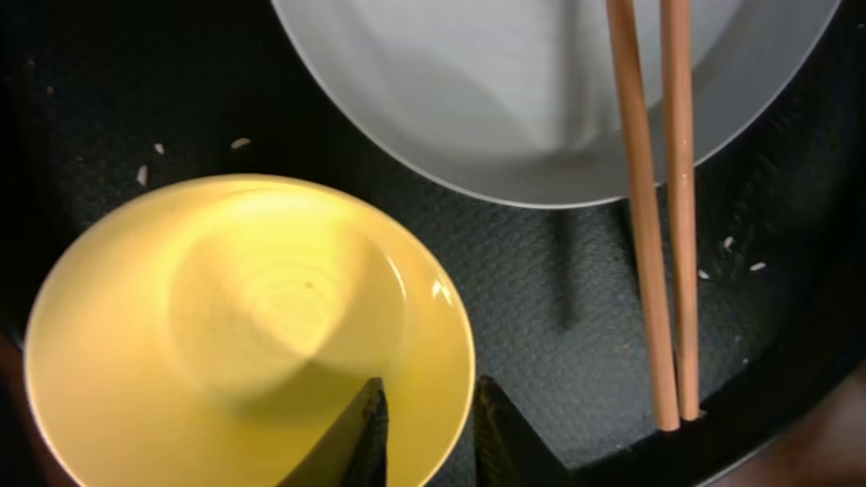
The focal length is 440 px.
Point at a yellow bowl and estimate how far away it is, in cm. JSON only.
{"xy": [245, 295], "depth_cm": 16.1}
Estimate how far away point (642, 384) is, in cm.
20.3
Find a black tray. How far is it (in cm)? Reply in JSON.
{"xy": [137, 73], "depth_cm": 13.9}
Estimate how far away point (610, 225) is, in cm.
17.8
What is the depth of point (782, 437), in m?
0.20
